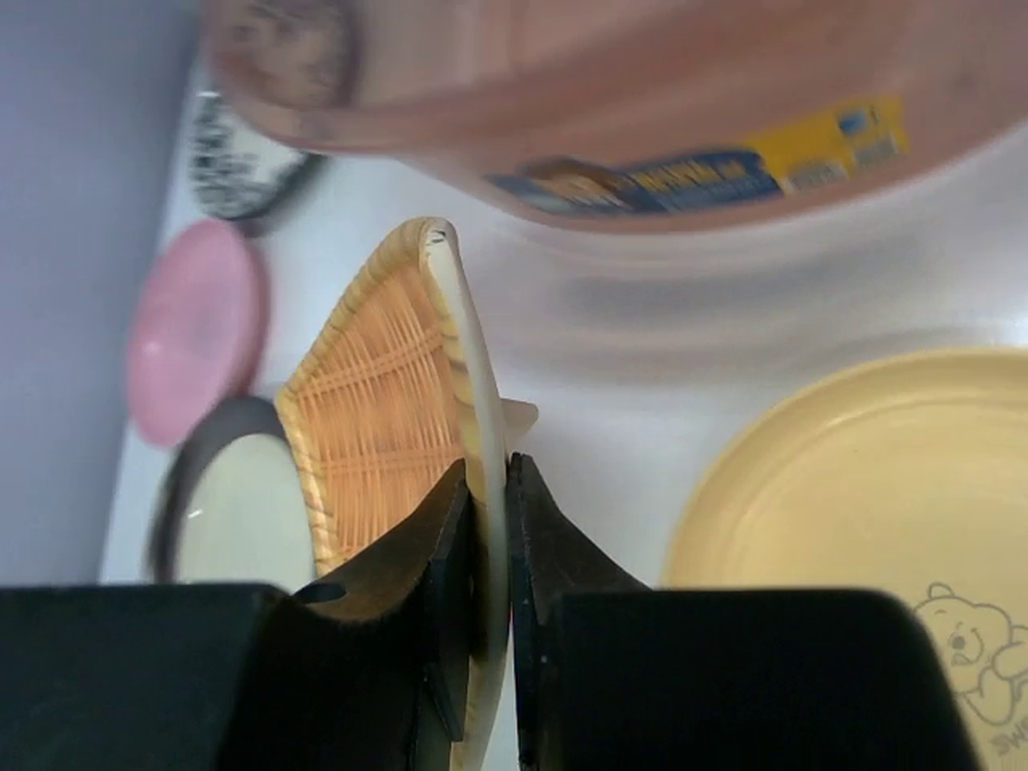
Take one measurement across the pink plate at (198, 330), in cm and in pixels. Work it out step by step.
True size ≈ 19.3 cm
Edges: (173, 444), (221, 221)
Apparent size = sqrt((221 - 173)^2 + (444 - 221)^2) = 228 px
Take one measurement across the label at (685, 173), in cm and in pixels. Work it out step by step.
True size ≈ 14.0 cm
Edges: (526, 203), (905, 133)
Apparent size = sqrt((905 - 526)^2 + (203 - 133)^2) = 385 px
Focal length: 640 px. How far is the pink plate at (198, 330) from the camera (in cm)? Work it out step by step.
Depth = focal length * true size / apparent size = 640 * 19.3 / 228 = 54.2 cm
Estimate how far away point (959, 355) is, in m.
0.215
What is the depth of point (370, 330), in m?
0.216
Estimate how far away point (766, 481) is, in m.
0.246
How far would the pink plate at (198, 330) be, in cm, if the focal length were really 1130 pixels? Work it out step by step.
Depth = focal length * true size / apparent size = 1130 * 19.3 / 228 = 95.7 cm
